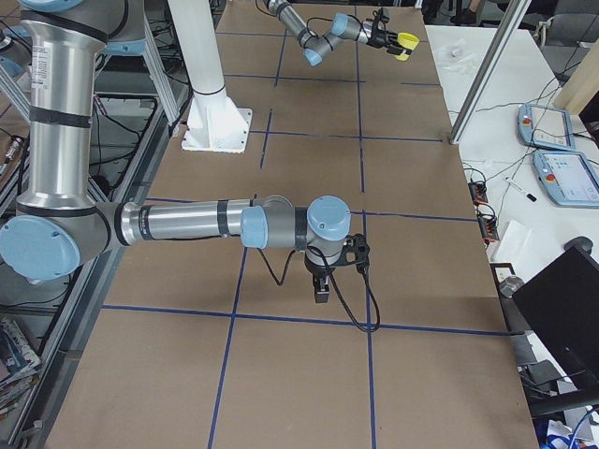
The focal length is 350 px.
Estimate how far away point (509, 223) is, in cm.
132.3
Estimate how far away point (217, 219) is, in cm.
72.1
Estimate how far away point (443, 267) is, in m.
1.11
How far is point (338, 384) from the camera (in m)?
0.92
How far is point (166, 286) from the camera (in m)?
1.07
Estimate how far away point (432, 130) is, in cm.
149.9
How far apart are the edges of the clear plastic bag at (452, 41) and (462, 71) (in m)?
0.21
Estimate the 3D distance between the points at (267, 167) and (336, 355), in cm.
74.5
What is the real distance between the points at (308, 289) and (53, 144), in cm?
74.5
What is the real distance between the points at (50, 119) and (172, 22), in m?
0.72
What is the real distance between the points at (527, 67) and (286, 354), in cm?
207.2
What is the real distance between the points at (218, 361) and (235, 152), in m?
0.81
